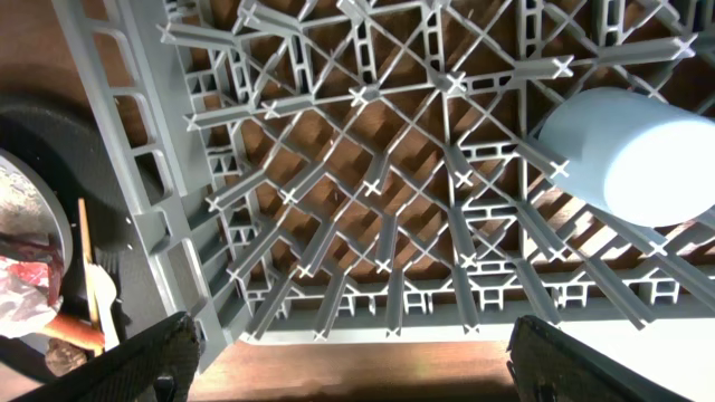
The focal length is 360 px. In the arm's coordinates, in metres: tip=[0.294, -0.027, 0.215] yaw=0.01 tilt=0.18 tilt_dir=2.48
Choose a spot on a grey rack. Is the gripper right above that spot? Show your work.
Grey rack: at (369, 168)
Going straight down, the gripper lands at: (393, 163)
Gap right in the picture ~ -0.019 m
Gap up in the picture ~ -0.003 m
Picture right, in the arm's axes = (cos(yaw), sin(yaw)) = (cos(0.01), sin(0.01)) = (1.000, 0.010)
Picture up, in the arm's axes = (-sin(yaw), cos(yaw)) = (-0.010, 1.000)
Move = gap right * picture right + gap up * picture up = -0.019 * (1.000, 0.010) + (-0.003) * (-0.010, 1.000) = (-0.019, -0.003) m
Goal = tip + move = (0.294, -0.027) + (-0.019, -0.003) = (0.275, -0.030) m
Distance to move = sqrt((-0.019)**2 + (-0.003)**2) = 0.019 m
Lined up (within 0.02 m)? 0.019 < 0.02, so yes
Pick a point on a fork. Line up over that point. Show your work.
Fork: at (99, 293)
Going straight down, the gripper lands at: (393, 163)
Gap right in the picture ~ -0.316 m
Gap up in the picture ~ -0.158 m
Picture right, in the arm's axes = (cos(yaw), sin(yaw)) = (cos(0.01), sin(0.01)) = (1.000, 0.010)
Picture up, in the arm's axes = (-sin(yaw), cos(yaw)) = (-0.010, 1.000)
Move = gap right * picture right + gap up * picture up = -0.316 * (1.000, 0.010) + (-0.158) * (-0.010, 1.000) = (-0.314, -0.161) m
Goal = tip + move = (0.294, -0.027) + (-0.314, -0.161) = (-0.020, -0.188) m
Distance to move = sqrt((-0.314)**2 + (-0.161)**2) = 0.353 m
Lined up to begin with (within 0.02 m)? 0.353 >= 0.02, so no
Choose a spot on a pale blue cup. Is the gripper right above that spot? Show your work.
Pale blue cup: at (637, 156)
Going straight down, the gripper lands at: (393, 163)
Gap right in the picture ~ 0.124 m
Gap up in the picture ~ 0.029 m
Picture right, in the arm's axes = (cos(yaw), sin(yaw)) = (cos(0.01), sin(0.01)) = (1.000, 0.010)
Picture up, in the arm's axes = (-sin(yaw), cos(yaw)) = (-0.010, 1.000)
Move = gap right * picture right + gap up * picture up = 0.124 * (1.000, 0.010) + 0.029 * (-0.010, 1.000) = (0.124, 0.030) m
Goal = tip + move = (0.294, -0.027) + (0.124, 0.030) = (0.418, 0.003) m
Distance to move = sqrt(0.124**2 + 0.030**2) = 0.128 m
Lined up (within 0.02 m)? 0.128 >= 0.02, so no
